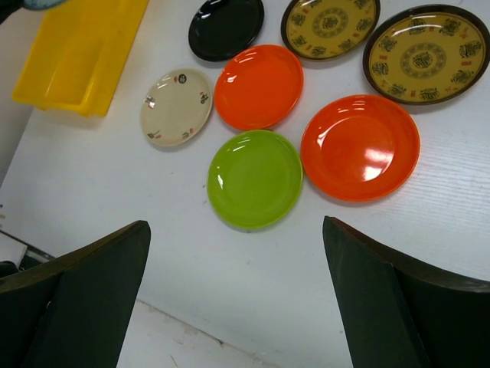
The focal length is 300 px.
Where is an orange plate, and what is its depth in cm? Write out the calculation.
Location: (361, 142)
Endpoints: (301, 148), (419, 148)
Size in the image = 419 − 301 = 118 px
True size ≈ 14.8 cm
Depth = focal length × true size ÷ size in the image = 300 × 14.8 ÷ 118 = 37.6 cm
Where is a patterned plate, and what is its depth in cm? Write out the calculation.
Location: (320, 30)
Endpoints: (282, 29), (373, 29)
Size in the image = 373 − 282 = 91 px
True size ≈ 14.1 cm
Depth = focal length × true size ÷ size in the image = 300 × 14.1 ÷ 91 = 46.5 cm
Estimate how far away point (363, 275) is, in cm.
9.8
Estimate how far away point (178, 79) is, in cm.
56.4
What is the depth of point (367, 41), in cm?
44.7
